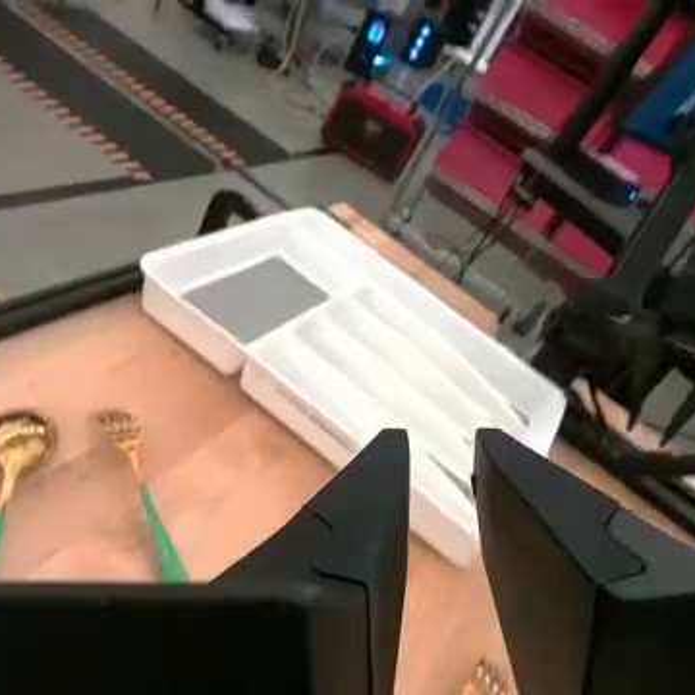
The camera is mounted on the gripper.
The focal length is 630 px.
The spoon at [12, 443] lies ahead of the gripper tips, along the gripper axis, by 10.1 inches.
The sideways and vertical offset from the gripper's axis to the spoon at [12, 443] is 9.8 inches left and 5.3 inches down.
